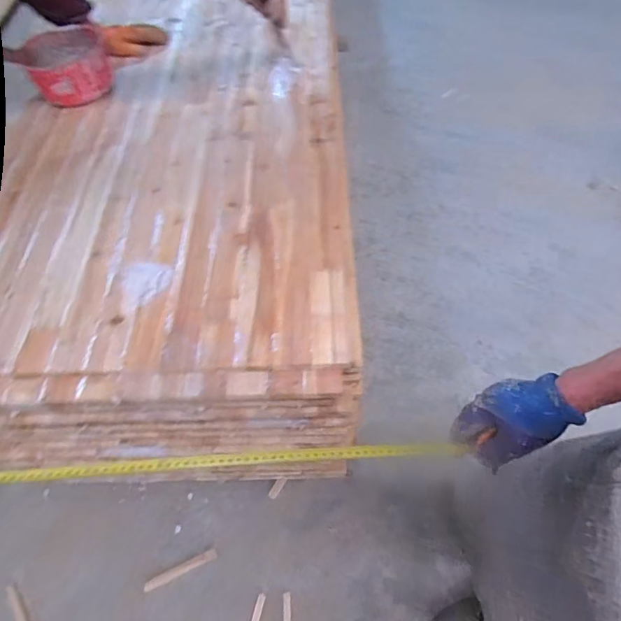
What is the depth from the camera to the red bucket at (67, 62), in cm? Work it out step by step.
Opposite edges: (24, 66), (112, 66)
True span across the view: about 20.7 cm
Apparent span = 112 - 24 = 88 px
Focal length: about 440 px
Depth = focal length * true span / apparent span = 440 * 20.7 / 88 = 103.5 cm
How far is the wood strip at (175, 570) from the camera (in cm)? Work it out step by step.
Opposite edges: (143, 588), (216, 552)
True span across the view: about 20.2 cm
Apparent span = sqrt((216 - 143)^2 + (588 - 552)^2) = 81 px
Depth = focal length * true span / apparent span = 440 * 20.2 / 81 = 109.7 cm
